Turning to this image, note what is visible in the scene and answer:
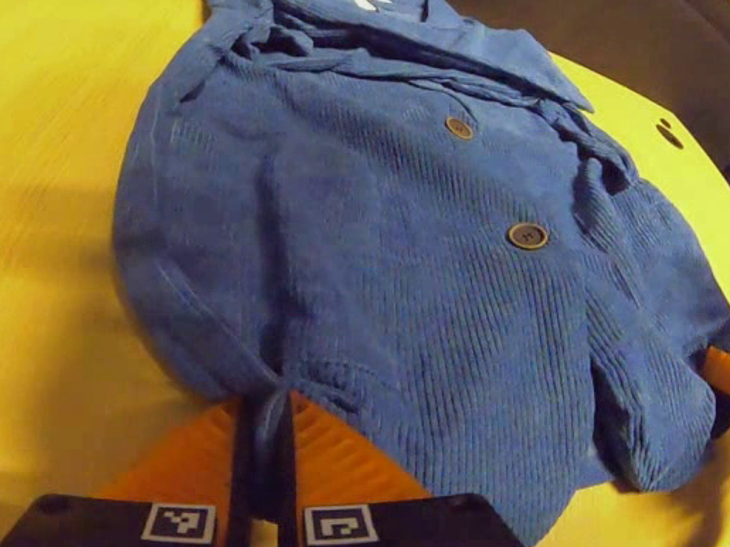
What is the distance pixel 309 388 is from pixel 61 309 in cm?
10.8

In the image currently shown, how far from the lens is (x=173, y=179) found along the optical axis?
20.4 cm

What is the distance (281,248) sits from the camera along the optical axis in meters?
0.199

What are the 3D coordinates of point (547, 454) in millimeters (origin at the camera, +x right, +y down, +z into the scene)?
(87, 92, 179)

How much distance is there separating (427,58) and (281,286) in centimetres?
28.0

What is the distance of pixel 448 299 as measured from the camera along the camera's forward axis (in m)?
0.215

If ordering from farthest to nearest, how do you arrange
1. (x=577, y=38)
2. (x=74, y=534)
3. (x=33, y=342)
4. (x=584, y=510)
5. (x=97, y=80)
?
1. (x=577, y=38)
2. (x=97, y=80)
3. (x=584, y=510)
4. (x=33, y=342)
5. (x=74, y=534)

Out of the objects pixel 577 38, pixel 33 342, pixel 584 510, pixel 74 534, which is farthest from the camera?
pixel 577 38

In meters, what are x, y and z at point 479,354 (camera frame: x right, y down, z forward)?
(0.053, 0.042, 0.198)

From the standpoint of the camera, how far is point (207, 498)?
8.4 cm

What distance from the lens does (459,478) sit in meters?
0.164

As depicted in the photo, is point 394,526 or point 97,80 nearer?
point 394,526

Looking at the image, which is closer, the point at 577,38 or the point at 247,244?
the point at 247,244

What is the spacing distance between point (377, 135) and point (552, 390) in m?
0.190

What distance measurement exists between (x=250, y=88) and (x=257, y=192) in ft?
0.343

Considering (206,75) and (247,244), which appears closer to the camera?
(247,244)

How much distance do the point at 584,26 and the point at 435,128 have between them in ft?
1.557

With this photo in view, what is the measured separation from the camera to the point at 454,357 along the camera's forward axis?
0.195 meters

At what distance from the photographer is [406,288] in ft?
0.695

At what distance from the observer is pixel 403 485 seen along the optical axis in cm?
9.9

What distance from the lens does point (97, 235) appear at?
0.180 metres

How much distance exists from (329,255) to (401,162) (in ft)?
0.311

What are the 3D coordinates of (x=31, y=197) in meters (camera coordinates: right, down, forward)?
(-0.164, -0.042, 0.177)
